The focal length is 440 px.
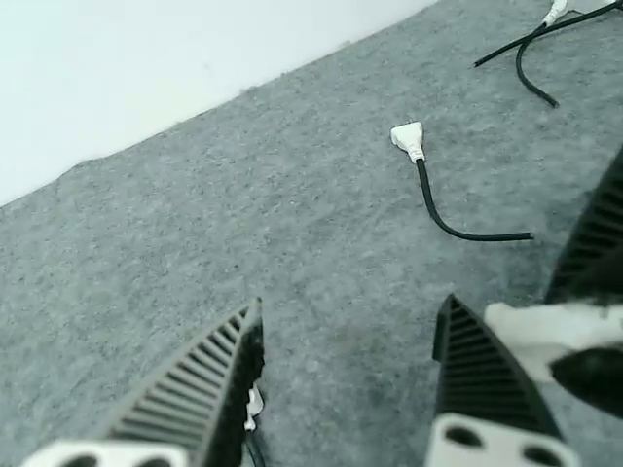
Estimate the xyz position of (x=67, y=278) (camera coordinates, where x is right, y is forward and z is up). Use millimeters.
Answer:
(-185, 337, -33)

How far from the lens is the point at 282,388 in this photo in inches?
9.44

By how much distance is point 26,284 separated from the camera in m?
0.345

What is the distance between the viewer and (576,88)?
338 millimetres

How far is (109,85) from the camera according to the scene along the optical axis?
1.321ft

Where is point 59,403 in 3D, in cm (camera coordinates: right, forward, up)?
(-15.3, 26.9, -10.3)

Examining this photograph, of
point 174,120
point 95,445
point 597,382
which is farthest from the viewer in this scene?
point 174,120

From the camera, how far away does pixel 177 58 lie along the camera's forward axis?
417mm

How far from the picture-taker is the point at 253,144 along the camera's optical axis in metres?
0.393

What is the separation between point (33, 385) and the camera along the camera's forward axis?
0.925 ft

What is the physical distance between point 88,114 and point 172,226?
15.7cm

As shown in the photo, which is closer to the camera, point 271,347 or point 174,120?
point 271,347

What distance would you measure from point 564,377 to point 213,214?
28.0 cm

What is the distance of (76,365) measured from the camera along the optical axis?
284 millimetres

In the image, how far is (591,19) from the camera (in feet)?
1.285

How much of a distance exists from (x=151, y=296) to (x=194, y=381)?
9.03 inches

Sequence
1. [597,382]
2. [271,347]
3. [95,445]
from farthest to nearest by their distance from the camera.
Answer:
[271,347] → [597,382] → [95,445]

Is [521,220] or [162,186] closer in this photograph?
[521,220]

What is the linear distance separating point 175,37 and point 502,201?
319 mm

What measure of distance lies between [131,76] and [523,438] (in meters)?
0.428

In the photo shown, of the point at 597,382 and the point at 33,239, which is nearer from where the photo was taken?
the point at 597,382

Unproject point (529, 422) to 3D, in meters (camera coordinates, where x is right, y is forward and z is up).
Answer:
(0.040, 0.080, -0.034)

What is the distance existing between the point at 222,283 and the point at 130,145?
0.731 feet
